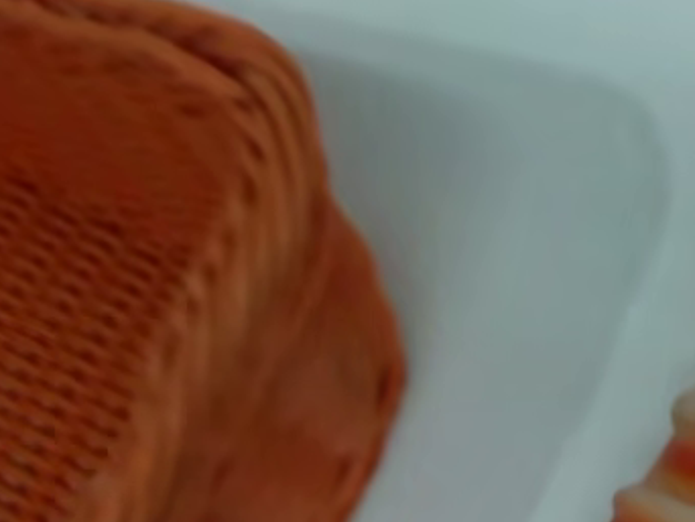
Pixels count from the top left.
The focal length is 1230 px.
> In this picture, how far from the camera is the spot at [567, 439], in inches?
about 10.1 in
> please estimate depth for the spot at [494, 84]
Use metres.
about 0.302 m
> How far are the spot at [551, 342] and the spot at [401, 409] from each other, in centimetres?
about 4.0 cm
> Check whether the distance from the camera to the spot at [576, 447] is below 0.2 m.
no
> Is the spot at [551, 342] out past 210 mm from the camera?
yes
